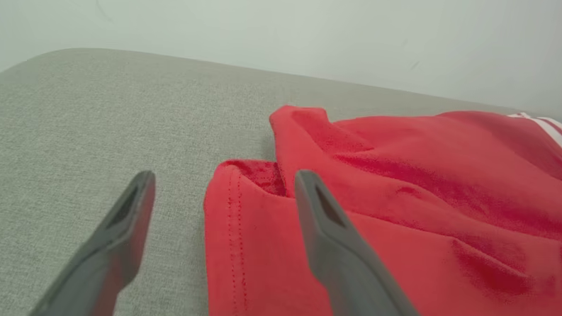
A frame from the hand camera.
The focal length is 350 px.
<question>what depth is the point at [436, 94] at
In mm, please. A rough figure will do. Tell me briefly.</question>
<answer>The depth is 695 mm.</answer>
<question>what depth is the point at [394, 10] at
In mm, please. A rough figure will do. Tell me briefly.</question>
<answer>The depth is 615 mm.</answer>
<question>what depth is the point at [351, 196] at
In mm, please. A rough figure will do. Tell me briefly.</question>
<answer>The depth is 225 mm.</answer>
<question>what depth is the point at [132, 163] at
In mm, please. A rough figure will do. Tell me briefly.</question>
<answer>The depth is 249 mm.</answer>
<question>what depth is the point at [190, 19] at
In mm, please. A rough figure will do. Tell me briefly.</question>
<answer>The depth is 596 mm.</answer>
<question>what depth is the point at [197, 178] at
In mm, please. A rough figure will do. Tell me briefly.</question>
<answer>The depth is 249 mm.</answer>
